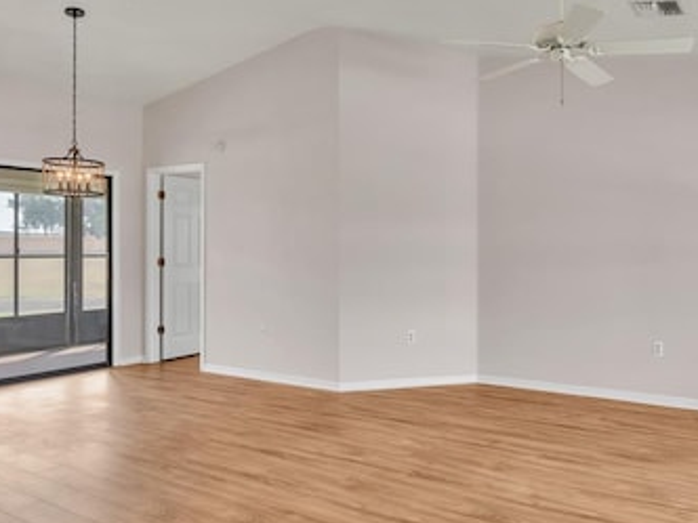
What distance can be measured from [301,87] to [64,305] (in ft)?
12.0

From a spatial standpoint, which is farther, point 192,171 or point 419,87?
point 192,171

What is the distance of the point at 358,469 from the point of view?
3.72m

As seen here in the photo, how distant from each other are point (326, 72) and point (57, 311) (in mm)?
4071

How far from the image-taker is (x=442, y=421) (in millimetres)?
4654

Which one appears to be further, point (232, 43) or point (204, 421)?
point (232, 43)

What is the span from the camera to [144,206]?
7.41 metres

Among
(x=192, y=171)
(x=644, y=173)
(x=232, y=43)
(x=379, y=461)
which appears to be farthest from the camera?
(x=192, y=171)

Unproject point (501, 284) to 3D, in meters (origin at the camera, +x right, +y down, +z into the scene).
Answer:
(1.45, 0.22, 5.70)

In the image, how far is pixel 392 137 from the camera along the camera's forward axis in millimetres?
5669

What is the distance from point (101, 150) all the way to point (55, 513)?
459cm

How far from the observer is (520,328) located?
221 inches

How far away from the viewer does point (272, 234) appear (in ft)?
20.2

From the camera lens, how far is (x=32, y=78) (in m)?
6.39

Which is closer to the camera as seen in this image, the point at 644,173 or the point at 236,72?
the point at 644,173

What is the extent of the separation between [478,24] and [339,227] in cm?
209

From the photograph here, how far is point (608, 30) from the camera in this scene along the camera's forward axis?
4.23 m

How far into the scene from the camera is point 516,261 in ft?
18.4

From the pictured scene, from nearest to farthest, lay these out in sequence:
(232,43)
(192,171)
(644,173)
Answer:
1. (644,173)
2. (232,43)
3. (192,171)

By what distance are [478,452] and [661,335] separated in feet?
6.82

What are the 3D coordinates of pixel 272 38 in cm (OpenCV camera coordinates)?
(-67, -204, 584)

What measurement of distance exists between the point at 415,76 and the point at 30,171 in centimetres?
393

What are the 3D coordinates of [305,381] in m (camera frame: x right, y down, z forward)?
(-0.37, 1.11, 5.87)
